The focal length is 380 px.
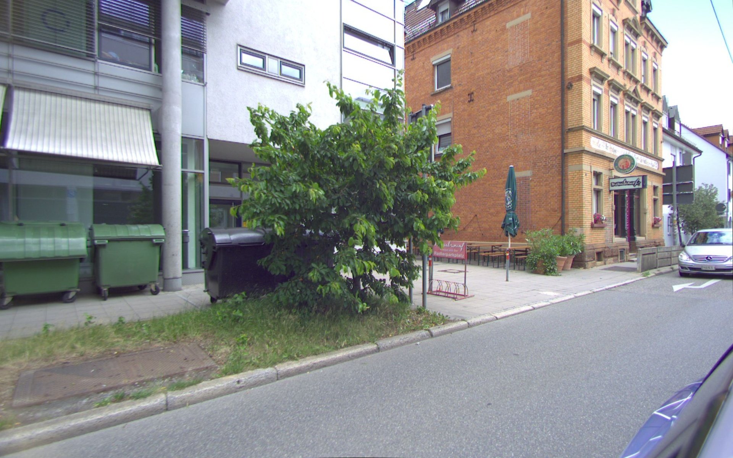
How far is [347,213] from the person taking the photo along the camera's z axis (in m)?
5.45

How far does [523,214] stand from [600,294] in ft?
19.8

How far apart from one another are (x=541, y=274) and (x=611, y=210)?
6.34 metres

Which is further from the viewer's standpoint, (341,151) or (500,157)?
(500,157)

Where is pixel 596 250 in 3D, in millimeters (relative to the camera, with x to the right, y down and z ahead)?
(9064, 945, 14604)

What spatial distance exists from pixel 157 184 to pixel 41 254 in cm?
291

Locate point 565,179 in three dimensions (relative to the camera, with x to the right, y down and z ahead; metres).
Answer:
(7.92, -1.67, 14.67)

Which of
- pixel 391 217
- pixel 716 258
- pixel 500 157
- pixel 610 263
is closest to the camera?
pixel 391 217

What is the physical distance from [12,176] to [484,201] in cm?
1614

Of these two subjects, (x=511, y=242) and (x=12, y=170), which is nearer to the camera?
(x=12, y=170)

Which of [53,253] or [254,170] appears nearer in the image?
[254,170]

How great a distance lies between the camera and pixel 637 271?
1291cm

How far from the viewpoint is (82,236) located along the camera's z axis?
7184mm

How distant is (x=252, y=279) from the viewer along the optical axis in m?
6.93

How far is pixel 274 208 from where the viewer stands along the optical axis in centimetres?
524

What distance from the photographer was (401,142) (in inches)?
204

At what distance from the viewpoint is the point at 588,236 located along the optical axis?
47.1ft

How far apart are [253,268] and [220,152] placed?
241 inches

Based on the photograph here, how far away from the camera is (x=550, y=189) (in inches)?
599

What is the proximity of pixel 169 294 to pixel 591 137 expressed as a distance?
15.2 m

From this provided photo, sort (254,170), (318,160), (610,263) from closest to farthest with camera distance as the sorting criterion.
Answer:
(254,170), (318,160), (610,263)

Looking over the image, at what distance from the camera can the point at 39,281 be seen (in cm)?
686

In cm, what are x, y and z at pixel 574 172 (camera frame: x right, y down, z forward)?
(817, -191, 1452)
